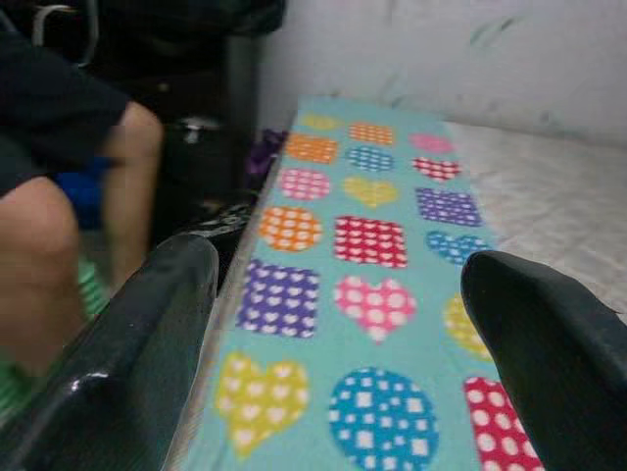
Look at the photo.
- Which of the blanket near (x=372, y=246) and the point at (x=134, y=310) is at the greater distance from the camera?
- The blanket near (x=372, y=246).
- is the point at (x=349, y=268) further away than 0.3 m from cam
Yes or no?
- Yes.
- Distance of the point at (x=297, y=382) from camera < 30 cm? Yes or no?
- No.
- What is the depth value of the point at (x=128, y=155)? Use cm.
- 86.1 cm.
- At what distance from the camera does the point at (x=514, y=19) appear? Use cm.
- 118.2 cm.
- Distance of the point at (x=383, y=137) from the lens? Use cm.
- 112.2 cm.
